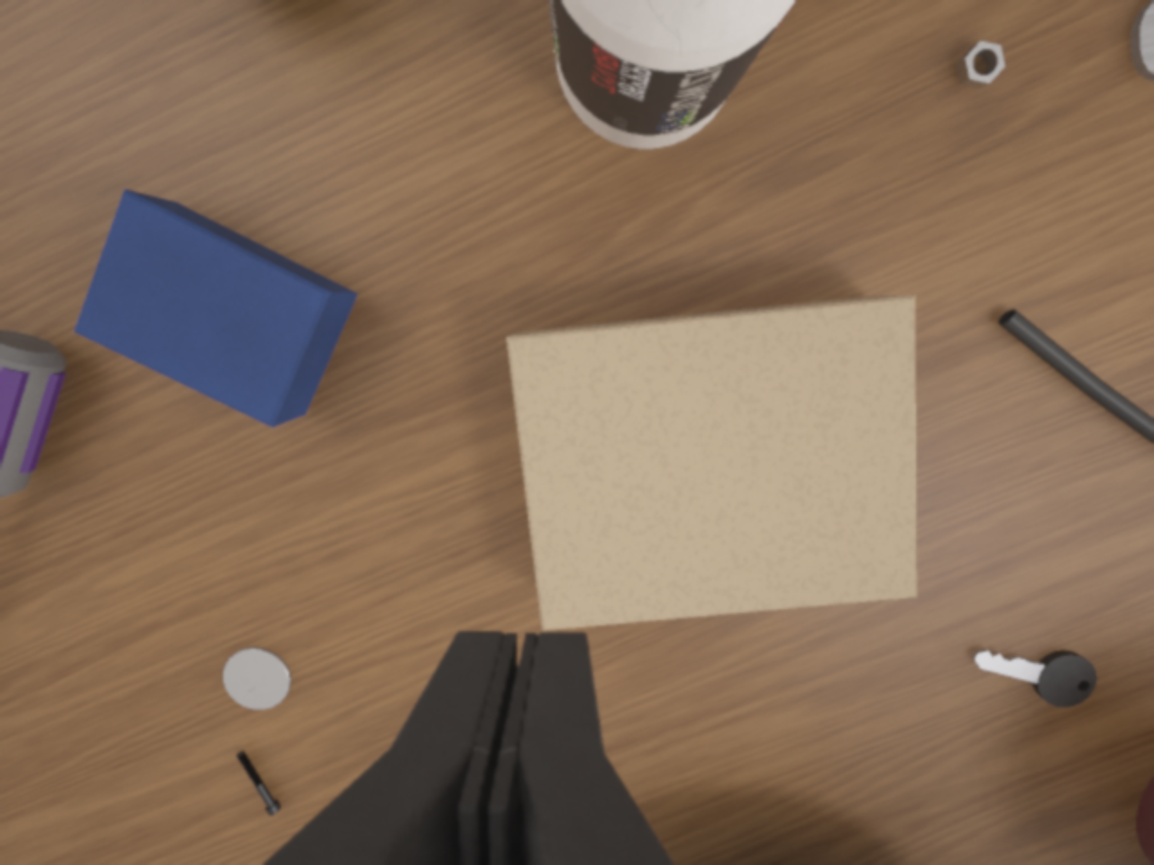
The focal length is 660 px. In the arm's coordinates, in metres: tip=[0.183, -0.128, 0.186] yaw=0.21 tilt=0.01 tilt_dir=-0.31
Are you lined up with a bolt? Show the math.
Bolt: pixel (258, 784)
Going straight down, the gripper lands at: (551, 516)
Offset right in the image ~ -0.102 m
Offset up in the image ~ -0.105 m
Image right, in the arm's axes = (cos(yaw), sin(yaw)) = (cos(0.21), sin(0.21)) = (0.978, 0.208)
Image up, in the arm's axes = (-sin(yaw), cos(yaw)) = (-0.208, 0.978)
Move = offset right * image right + offset up * image up = -0.102 * (0.978, 0.208) + (-0.105) * (-0.208, 0.978) = (-0.078, -0.124) m
Target = tip + move = (0.183, -0.128) + (-0.078, -0.124) = (0.105, -0.252) m
Distance to move = sqrt((-0.078)**2 + (-0.124)**2) = 0.146 m
Lined up (within 0.02 m)? 0.146 >= 0.02, so no
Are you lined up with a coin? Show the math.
Coin: pixel (256, 678)
Going straight down, the gripper lands at: (551, 516)
Offset right in the image ~ -0.100 m
Offset up in the image ~ -0.067 m
Image right, in the arm's axes = (cos(yaw), sin(yaw)) = (cos(0.21), sin(0.21)) = (0.978, 0.208)
Image up, in the arm's axes = (-sin(yaw), cos(yaw)) = (-0.208, 0.978)
Move = offset right * image right + offset up * image up = -0.100 * (0.978, 0.208) + (-0.067) * (-0.208, 0.978) = (-0.084, -0.086) m
Target = tip + move = (0.183, -0.128) + (-0.084, -0.086) = (0.099, -0.214) m
Distance to move = sqrt((-0.084)**2 + (-0.086)**2) = 0.120 m
Lined up (within 0.02 m)? 0.120 >= 0.02, so no
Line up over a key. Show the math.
Key: pixel (1046, 674)
Going straight down, the gripper lands at: (551, 516)
Offset right in the image ~ 0.160 m
Offset up in the image ~ -0.063 m
Image right, in the arm's axes = (cos(yaw), sin(yaw)) = (cos(0.21), sin(0.21)) = (0.978, 0.208)
Image up, in the arm's axes = (-sin(yaw), cos(yaw)) = (-0.208, 0.978)
Move = offset right * image right + offset up * image up = 0.160 * (0.978, 0.208) + (-0.063) * (-0.208, 0.978) = (0.170, -0.028) m
Target = tip + move = (0.183, -0.128) + (0.170, -0.028) = (0.353, -0.156) m
Distance to move = sqrt(0.170**2 + (-0.028)**2) = 0.172 m
Lined up before the move (within 0.02 m)? 0.172 >= 0.02, so no
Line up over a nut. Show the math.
Nut: pixel (989, 56)
Going straight down, the gripper lands at: (551, 516)
Offset right in the image ~ 0.120 m
Offset up in the image ~ 0.124 m
Image right, in the arm's axes = (cos(yaw), sin(yaw)) = (cos(0.21), sin(0.21)) = (0.978, 0.208)
Image up, in the arm's axes = (-sin(yaw), cos(yaw)) = (-0.208, 0.978)
Move = offset right * image right + offset up * image up = 0.120 * (0.978, 0.208) + 0.124 * (-0.208, 0.978) = (0.092, 0.146) m
Target = tip + move = (0.183, -0.128) + (0.092, 0.146) = (0.275, 0.018) m
Distance to move = sqrt(0.092**2 + 0.146**2) = 0.173 m
Lined up before the move (within 0.02 m)? 0.173 >= 0.02, so no
